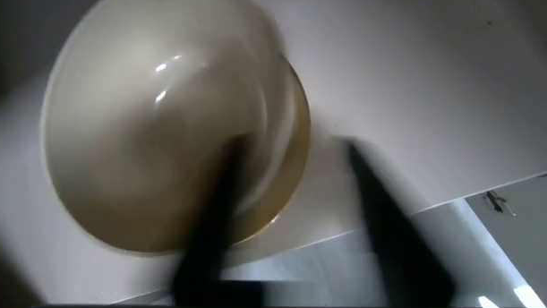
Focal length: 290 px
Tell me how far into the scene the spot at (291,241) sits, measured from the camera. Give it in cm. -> 19.1
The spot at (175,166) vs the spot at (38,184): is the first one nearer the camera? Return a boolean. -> True
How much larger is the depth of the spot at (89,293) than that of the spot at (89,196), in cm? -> 9.1
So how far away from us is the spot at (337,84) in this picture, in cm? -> 18.9
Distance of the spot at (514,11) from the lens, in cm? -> 15.3
